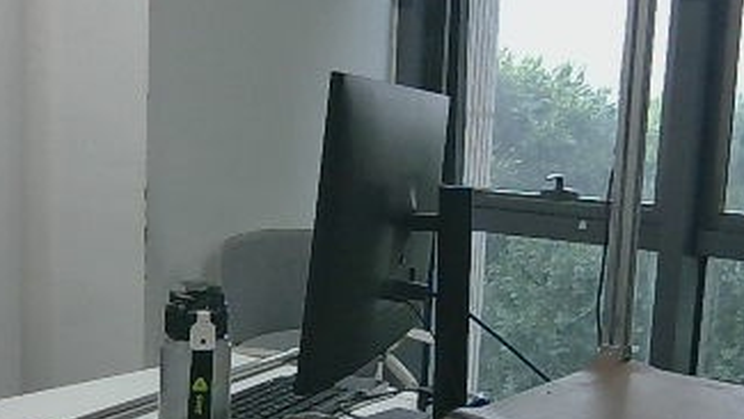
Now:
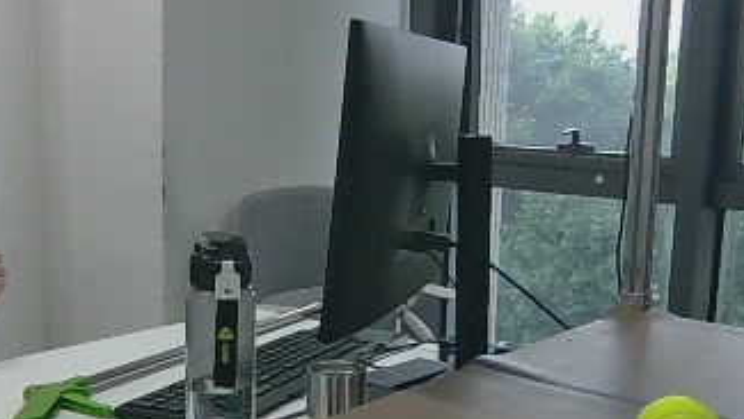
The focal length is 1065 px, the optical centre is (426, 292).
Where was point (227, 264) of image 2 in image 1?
[203, 314]
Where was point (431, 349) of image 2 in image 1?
[410, 397]
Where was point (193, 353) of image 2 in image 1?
[167, 403]
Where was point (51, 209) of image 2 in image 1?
[32, 248]
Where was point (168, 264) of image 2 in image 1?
[148, 306]
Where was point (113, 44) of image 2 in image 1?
[98, 85]
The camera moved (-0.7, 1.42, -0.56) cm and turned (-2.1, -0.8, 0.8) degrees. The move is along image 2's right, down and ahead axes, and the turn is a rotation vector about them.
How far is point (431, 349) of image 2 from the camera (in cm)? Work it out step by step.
In image 1: (410, 397)
Lens distortion: small
Without the rotation = (410, 397) rotated by (2.1, 0.8, -0.8) degrees = (426, 358)
Parallax in y = 358 - 349 = 9 px, too small to triangulate
Depth by eye: about 153.5 cm
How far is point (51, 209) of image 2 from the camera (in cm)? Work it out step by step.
In image 1: (32, 248)
Lens distortion: small
Without the rotation = (32, 248) rotated by (2.1, 0.8, -0.8) degrees = (47, 215)
Parallax in y = 215 - 209 = 6 px, too small to triangulate
Depth by eye: about 256.8 cm
